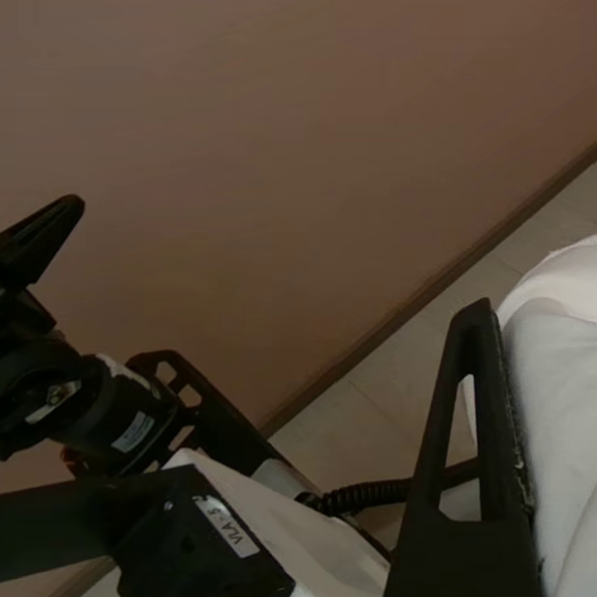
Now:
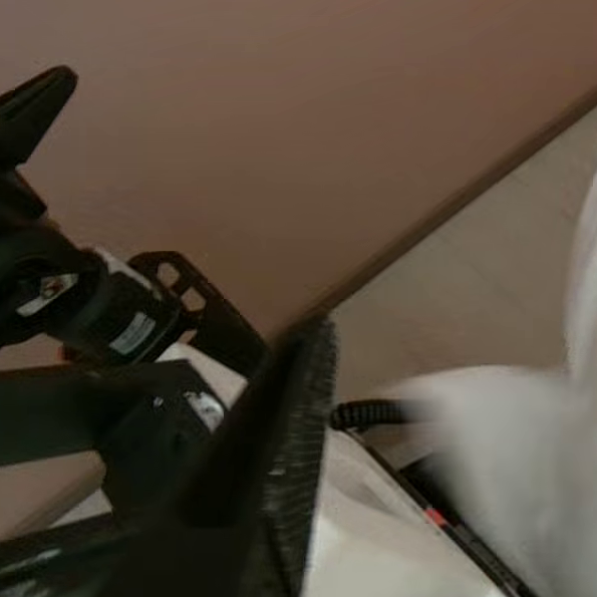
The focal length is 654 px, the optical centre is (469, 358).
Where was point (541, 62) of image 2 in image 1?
[512, 151]
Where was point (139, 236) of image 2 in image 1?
[134, 336]
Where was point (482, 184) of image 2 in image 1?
[464, 264]
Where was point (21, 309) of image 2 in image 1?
[29, 417]
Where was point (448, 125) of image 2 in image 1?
[428, 213]
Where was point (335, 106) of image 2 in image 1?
[321, 204]
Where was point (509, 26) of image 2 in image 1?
[480, 121]
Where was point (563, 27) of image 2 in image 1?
[531, 118]
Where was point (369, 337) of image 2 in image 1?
[362, 418]
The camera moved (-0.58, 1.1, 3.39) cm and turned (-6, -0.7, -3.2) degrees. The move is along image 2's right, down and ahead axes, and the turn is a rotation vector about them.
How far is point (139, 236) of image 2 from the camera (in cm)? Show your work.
Same point in image 1: (134, 336)
Lens distortion: small
With the camera's turn undone = (134, 336) rotated by (6, 0.7, 3.2) degrees = (144, 249)
Shift in y = 249 - 236 = 13 px
Pixels from centre = 249 - 358 = -109 px
Depth = (focal length × move down - pixels from centre × move ahead) / shift = (654 × 1.1 - (-109) × 3.39) / 13 = (719.4 - (-369.51)) / 13 = 1088.91 / 13 = 83.8 cm
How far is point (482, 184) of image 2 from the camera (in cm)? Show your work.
Same point in image 1: (464, 264)
Lens distortion: small
With the camera's turn undone = (464, 264) rotated by (6, 0.7, 3.2) degrees = (479, 193)
Shift in y = 193 - 184 = 9 px, too small to triangulate
Estimated depth ≈ 125.3 cm
